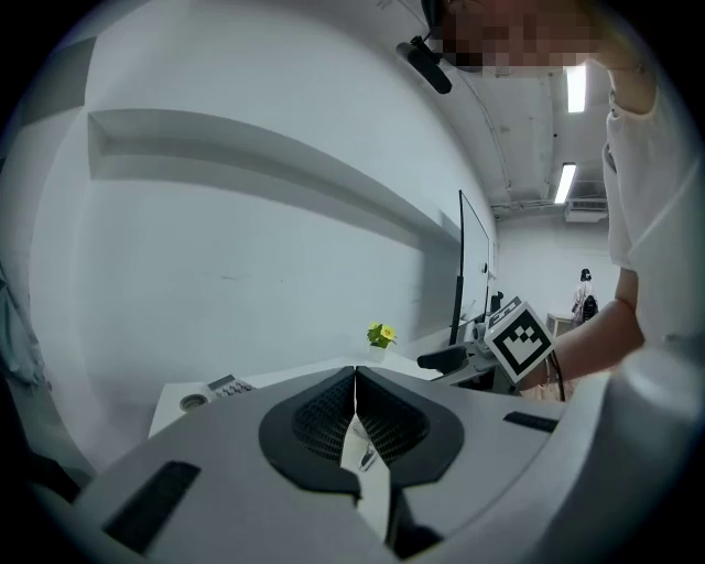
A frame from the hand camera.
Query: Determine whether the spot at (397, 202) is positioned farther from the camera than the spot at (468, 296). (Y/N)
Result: N.
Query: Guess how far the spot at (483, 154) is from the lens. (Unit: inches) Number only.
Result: 72
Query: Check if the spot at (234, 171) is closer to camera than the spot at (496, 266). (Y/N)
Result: Y.
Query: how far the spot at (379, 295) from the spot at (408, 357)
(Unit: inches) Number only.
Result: 23
